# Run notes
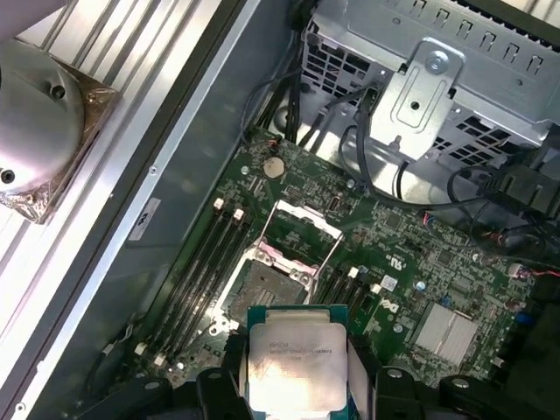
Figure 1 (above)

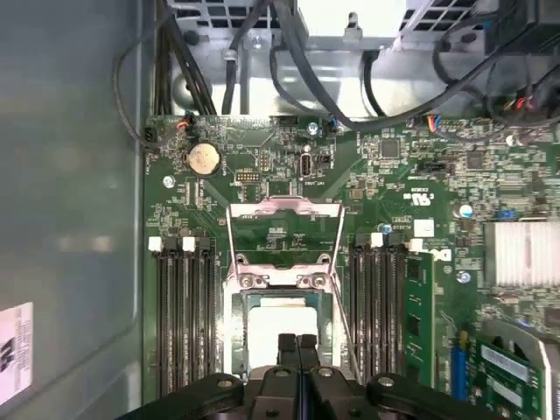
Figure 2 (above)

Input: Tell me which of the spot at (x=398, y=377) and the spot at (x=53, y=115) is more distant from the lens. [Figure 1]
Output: The spot at (x=53, y=115)
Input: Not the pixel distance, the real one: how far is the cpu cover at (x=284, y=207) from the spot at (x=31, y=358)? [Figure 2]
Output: 15.1 centimetres
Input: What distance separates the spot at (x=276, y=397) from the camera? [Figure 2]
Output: 9.5 centimetres
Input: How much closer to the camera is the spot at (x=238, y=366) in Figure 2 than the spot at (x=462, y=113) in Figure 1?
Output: 4.0 centimetres
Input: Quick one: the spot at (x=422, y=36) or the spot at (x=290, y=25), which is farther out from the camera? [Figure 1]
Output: The spot at (x=290, y=25)
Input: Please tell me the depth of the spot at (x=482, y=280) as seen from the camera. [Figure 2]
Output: 23.0 centimetres
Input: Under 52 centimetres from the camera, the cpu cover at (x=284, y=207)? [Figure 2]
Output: Yes
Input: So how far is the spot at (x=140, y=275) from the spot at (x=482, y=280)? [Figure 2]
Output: 22.5 centimetres
